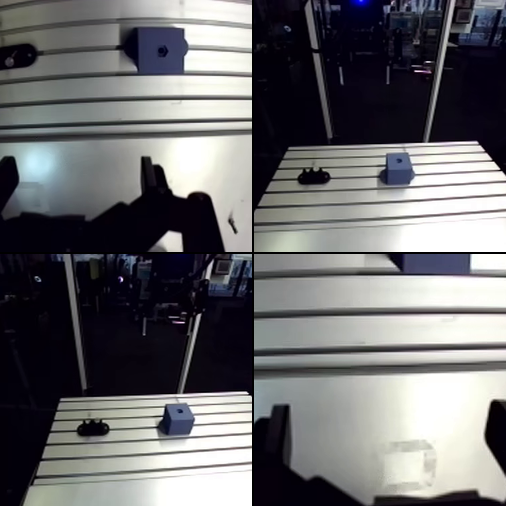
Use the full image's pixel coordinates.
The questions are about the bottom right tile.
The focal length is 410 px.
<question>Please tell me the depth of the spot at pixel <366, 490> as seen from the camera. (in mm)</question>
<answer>614 millimetres</answer>
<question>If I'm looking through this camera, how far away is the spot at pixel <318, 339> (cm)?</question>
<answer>50.3 centimetres</answer>
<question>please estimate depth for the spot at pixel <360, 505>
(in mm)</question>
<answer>103 millimetres</answer>
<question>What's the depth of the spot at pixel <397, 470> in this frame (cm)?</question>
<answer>60.4 centimetres</answer>
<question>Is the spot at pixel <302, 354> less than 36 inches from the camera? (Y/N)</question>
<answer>Y</answer>
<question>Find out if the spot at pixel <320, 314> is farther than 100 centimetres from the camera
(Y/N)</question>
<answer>N</answer>
